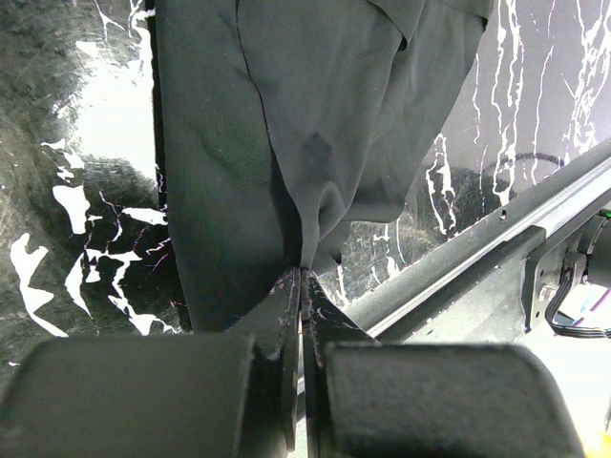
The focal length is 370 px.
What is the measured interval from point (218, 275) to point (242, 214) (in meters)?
0.024

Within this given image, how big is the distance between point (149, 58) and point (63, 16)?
0.021m

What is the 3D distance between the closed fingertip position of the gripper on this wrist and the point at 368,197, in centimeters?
4.6

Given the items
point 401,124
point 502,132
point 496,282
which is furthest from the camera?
point 496,282

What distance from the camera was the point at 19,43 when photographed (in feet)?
0.291

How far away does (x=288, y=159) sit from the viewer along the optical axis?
13.8cm

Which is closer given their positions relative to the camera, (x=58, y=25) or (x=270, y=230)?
(x=58, y=25)

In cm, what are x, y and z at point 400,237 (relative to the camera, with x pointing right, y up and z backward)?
(4.8, -0.2, -18.9)

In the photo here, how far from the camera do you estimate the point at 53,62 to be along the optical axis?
0.093 m

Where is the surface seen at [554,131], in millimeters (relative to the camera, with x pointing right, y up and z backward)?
(171, 70, -255)

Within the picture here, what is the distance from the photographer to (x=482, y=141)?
0.209 metres

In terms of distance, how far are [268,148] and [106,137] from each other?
5.2 cm

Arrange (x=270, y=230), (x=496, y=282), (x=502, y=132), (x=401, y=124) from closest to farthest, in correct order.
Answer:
(x=270, y=230)
(x=401, y=124)
(x=502, y=132)
(x=496, y=282)

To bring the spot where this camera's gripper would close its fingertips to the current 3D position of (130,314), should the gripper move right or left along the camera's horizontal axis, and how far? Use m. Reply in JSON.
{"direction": "left", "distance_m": 0.056}

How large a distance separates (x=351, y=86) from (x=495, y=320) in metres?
0.213

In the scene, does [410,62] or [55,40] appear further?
[410,62]

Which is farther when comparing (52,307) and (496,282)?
(496,282)

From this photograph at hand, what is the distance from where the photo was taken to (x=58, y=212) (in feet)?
0.335

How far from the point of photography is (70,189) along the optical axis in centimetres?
10.2

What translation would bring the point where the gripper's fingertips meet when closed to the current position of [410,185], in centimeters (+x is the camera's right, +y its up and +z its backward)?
(5.1, 4.2, -2.9)

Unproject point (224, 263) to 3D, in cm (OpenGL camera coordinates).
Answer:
(-3.0, -1.1, -13.5)

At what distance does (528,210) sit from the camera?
302mm

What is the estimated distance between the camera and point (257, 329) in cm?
8.7

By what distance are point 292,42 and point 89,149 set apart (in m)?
0.074

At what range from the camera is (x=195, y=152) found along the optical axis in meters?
0.119

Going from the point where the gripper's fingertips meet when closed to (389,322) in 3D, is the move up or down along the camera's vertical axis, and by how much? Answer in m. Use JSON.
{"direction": "down", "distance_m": 0.035}
